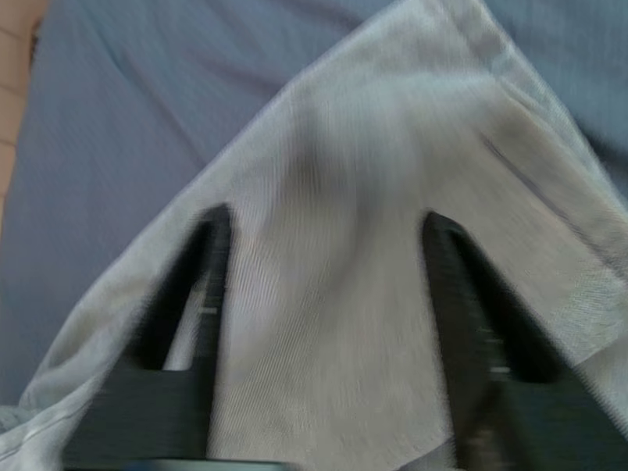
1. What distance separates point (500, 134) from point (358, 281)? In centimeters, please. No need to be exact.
around 9 centimeters
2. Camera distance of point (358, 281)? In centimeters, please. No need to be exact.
around 24 centimeters
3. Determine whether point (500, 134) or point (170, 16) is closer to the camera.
point (500, 134)
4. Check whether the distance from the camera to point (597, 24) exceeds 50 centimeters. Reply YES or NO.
NO
